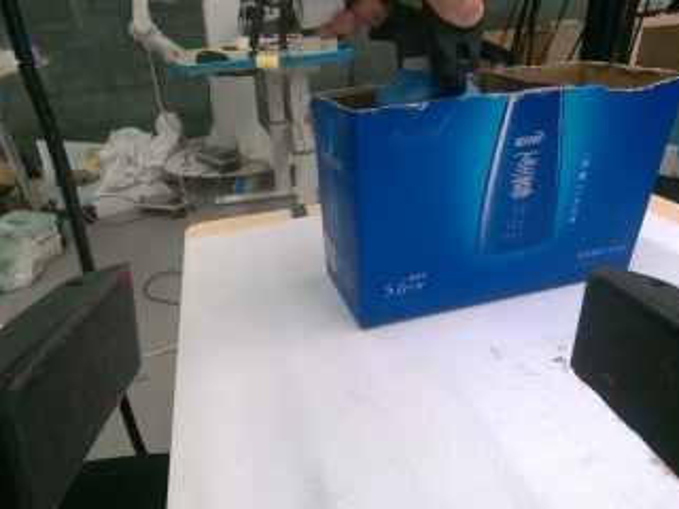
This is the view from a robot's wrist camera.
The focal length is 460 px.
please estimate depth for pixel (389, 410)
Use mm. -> 356 mm.
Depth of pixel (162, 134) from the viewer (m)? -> 3.251 m.
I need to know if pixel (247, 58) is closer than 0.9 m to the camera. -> No.
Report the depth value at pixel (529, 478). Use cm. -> 29.8 cm.
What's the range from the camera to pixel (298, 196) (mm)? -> 2902 mm.
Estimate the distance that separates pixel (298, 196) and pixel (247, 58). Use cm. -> 96.7 cm.
